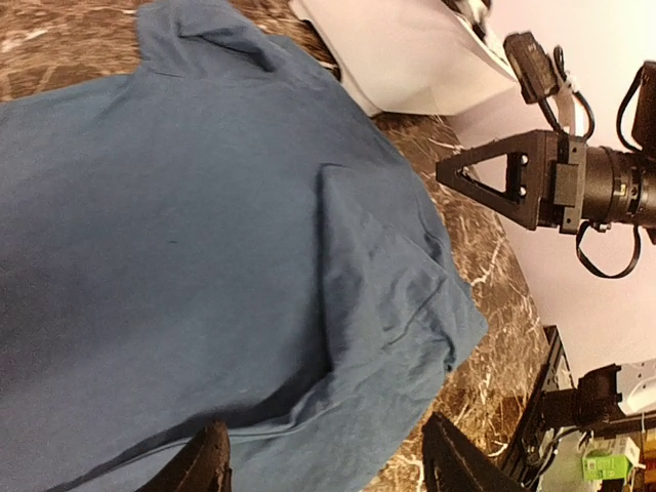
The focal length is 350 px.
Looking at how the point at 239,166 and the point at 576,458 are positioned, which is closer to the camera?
the point at 239,166

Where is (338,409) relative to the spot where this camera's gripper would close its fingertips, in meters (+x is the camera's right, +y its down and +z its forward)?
(0.012, 0.069, 0.155)

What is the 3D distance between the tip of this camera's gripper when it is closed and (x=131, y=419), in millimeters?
141

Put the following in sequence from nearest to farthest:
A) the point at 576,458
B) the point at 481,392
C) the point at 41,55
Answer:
the point at 41,55, the point at 481,392, the point at 576,458

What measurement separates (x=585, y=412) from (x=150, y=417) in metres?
0.533

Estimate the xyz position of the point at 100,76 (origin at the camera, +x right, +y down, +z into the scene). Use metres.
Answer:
(-0.174, -0.137, 0.221)

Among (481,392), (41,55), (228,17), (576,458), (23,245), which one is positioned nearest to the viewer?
(23,245)

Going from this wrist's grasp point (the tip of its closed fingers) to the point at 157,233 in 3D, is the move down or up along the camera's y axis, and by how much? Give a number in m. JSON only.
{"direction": "up", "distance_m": 0.063}

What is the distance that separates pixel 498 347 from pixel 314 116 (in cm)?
37.8

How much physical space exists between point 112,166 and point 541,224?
0.966 ft

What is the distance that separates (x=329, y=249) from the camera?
0.954 ft

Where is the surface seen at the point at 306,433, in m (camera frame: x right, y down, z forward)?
(-0.009, 0.133, 0.228)

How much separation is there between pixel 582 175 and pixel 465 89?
297mm

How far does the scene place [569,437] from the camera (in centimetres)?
50.3

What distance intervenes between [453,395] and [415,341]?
0.306ft

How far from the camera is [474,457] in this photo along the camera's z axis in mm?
64

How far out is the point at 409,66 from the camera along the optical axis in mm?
328

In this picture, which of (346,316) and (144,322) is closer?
(144,322)

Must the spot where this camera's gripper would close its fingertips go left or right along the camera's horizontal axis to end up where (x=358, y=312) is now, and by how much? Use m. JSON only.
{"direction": "right", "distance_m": 0.029}

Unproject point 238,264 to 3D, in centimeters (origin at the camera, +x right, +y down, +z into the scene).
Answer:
(-5.7, 1.3, 24.4)

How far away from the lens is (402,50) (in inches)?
12.70

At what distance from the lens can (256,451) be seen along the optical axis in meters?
0.202

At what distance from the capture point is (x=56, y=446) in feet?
0.440

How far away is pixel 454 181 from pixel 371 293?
12.2 centimetres

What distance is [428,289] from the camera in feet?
1.127

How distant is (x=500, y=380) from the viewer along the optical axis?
0.408 m
